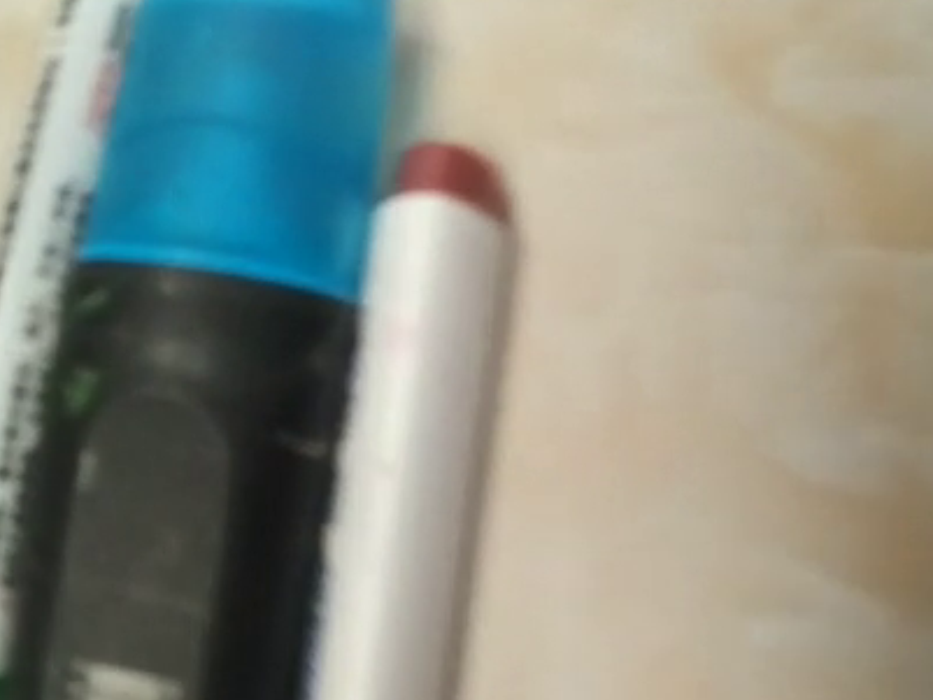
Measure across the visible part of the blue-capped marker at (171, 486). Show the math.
Actual size ~ 2.6 cm
Edges: (38, 467), (324, 509)
Size in pixels = sqrt((324 - 38)**2 + (509 - 467)**2) = 289 px
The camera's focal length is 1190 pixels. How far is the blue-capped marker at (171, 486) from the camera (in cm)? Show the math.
Distance = focal length * actual size / size in pixels = 1190 * 2.6 / 289 = 10.7 cm
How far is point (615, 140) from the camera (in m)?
0.117
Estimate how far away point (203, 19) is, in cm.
10.5
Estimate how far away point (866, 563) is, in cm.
11.0
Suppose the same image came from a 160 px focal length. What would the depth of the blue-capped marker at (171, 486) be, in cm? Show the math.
Distance = focal length * actual size / size in pixels = 160 * 2.6 / 289 = 1.4 cm
